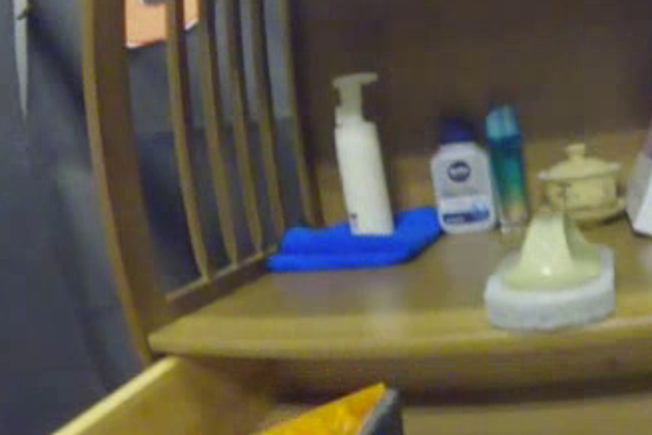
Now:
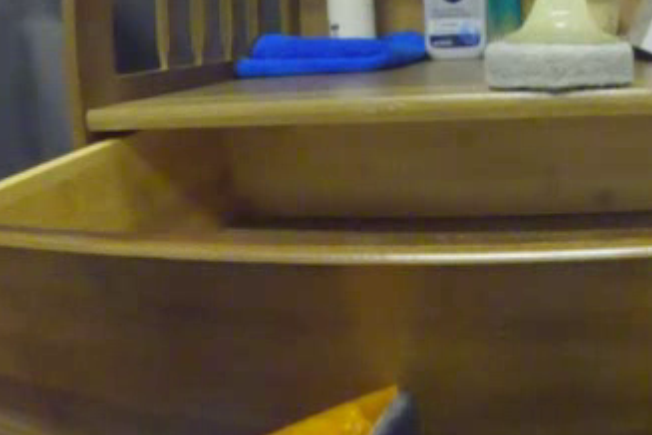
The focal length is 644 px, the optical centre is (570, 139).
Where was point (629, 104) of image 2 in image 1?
[616, 333]
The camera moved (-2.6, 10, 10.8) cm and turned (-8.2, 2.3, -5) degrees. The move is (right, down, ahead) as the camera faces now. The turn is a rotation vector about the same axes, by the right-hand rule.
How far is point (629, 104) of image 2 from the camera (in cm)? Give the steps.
Match in image 1: (616, 333)
Lens distortion: too large to triangulate
Estimated depth ≈ 28.7 cm
